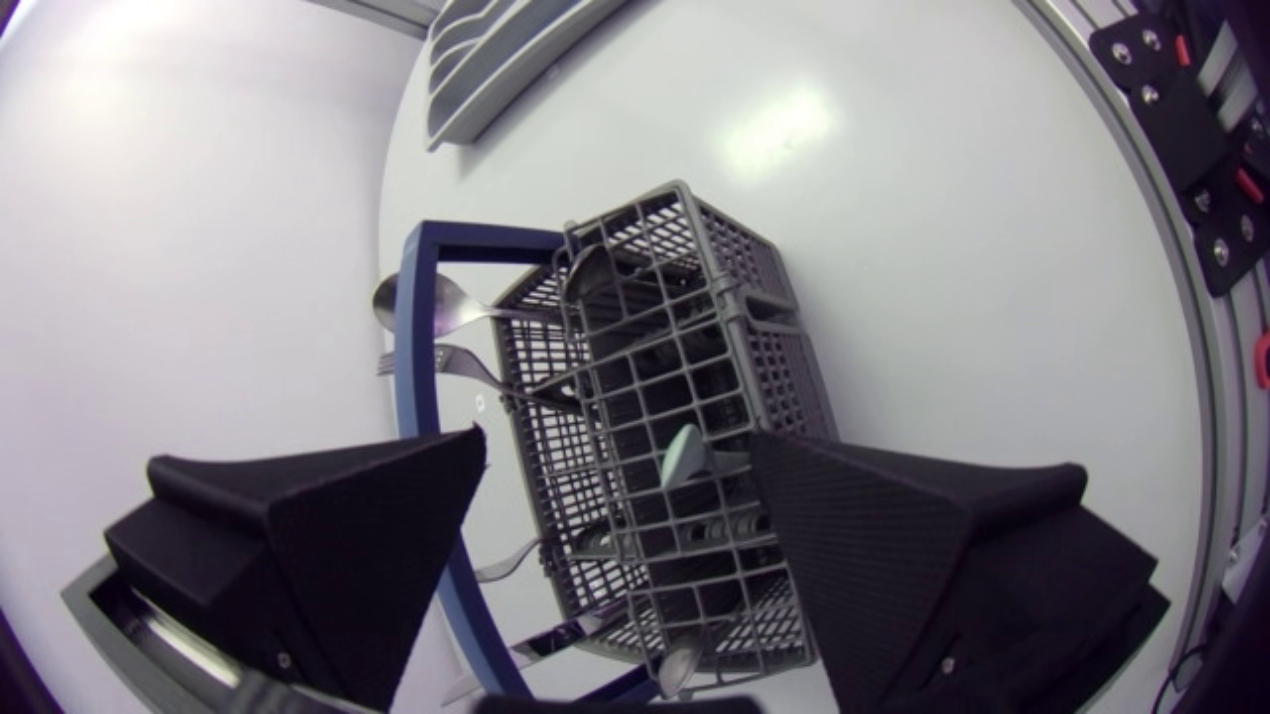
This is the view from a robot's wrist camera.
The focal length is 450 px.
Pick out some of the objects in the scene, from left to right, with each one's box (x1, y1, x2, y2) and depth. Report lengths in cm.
- metal spoon: [373, 274, 562, 337], 25.5 cm
- metal fork: [377, 345, 581, 413], 24.1 cm
- metal spoon: [657, 629, 706, 700], 14.5 cm
- metal spoon: [659, 424, 750, 488], 14.5 cm

